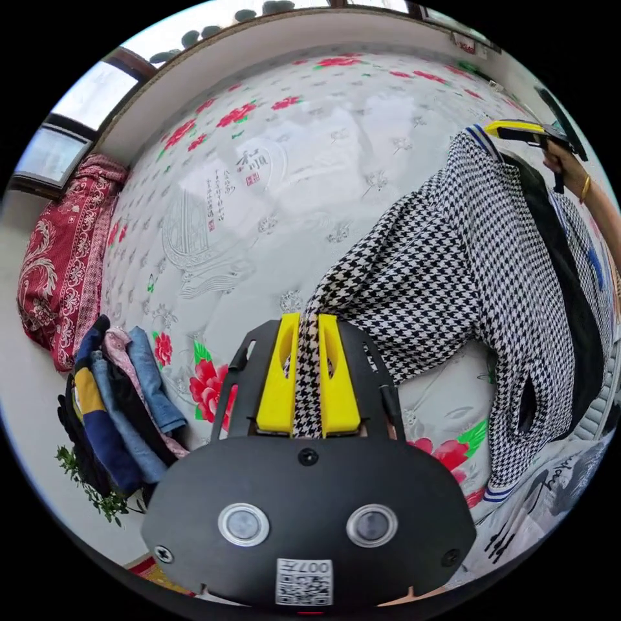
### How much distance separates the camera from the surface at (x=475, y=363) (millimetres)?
167 millimetres.

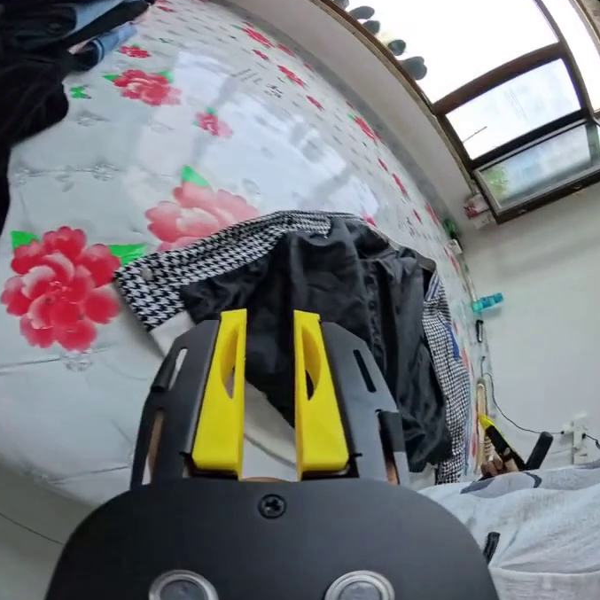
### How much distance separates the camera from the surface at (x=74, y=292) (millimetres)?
171 millimetres.

